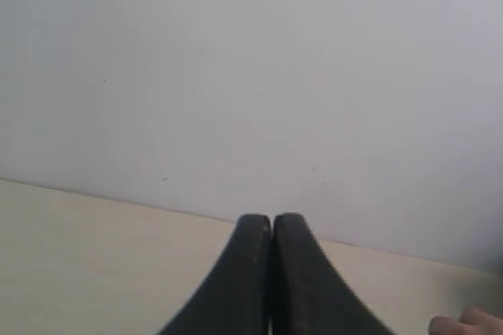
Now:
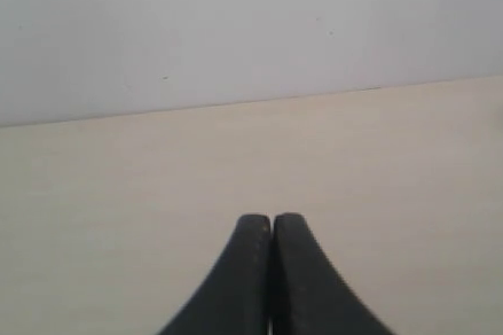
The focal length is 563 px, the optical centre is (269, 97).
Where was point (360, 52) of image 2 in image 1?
[345, 213]
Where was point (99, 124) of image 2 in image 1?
[95, 209]
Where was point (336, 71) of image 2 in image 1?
[319, 224]
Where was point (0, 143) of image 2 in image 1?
[3, 202]
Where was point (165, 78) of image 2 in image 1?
[167, 184]
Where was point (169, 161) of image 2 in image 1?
[146, 269]
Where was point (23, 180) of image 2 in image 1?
[13, 249]
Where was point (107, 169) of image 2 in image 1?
[89, 260]
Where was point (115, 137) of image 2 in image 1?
[105, 228]
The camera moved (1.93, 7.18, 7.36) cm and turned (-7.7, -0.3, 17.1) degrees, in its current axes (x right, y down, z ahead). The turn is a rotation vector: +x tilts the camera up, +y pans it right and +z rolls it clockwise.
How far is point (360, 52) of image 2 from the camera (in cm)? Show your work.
In image 1: (345, 213)
Lens distortion: small
Corrected for the turn = (345, 213) rotated by (7.7, 0.3, -17.1) degrees = (366, 110)
Disparity in y = 110 - 52 = 58 px
Pixels from centre = 110 - 97 = 13 px
Depth = (focal length × move down - pixels from centre × move ahead) / disparity = (563 × 7.18 - 13 × 7.36) / 58 = (4042.34 - 95.68) / 58 = 3946.66 / 58 = 68.0 cm
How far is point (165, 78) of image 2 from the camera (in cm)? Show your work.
In image 1: (167, 184)
Lens distortion: small
Corrected for the turn = (167, 184) rotated by (7.7, 0.3, -17.1) degrees = (190, 134)
Disparity in y = 134 - 78 = 56 px
Pixels from centre = 134 - 97 = 37 px
Depth = (focal length × move down - pixels from centre × move ahead) / disparity = (563 × 7.18 - 37 × 7.36) / 56 = (4042.34 - 272.32) / 56 = 3770.02 / 56 = 67.3 cm
